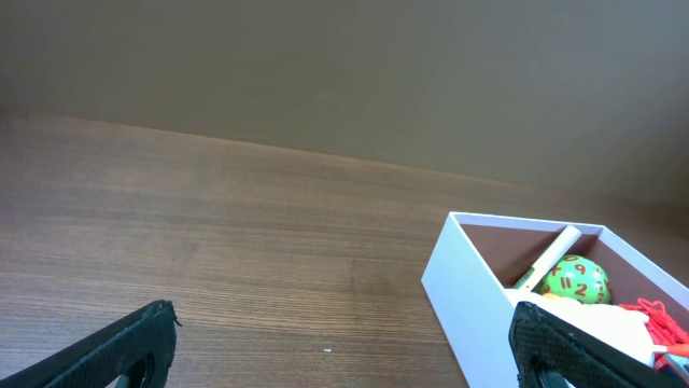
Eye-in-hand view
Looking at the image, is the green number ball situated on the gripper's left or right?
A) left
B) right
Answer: B)
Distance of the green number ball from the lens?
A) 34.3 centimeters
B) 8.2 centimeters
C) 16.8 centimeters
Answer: A)
